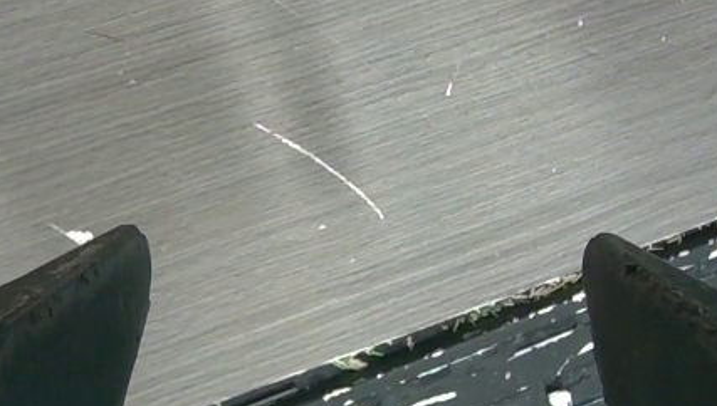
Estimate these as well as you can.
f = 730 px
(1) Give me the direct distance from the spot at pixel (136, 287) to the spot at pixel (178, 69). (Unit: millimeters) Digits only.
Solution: 219
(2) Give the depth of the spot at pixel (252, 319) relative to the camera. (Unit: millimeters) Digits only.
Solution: 363
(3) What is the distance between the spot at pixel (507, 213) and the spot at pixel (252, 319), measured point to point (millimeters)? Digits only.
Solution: 140
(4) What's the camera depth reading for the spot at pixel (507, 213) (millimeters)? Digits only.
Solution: 378
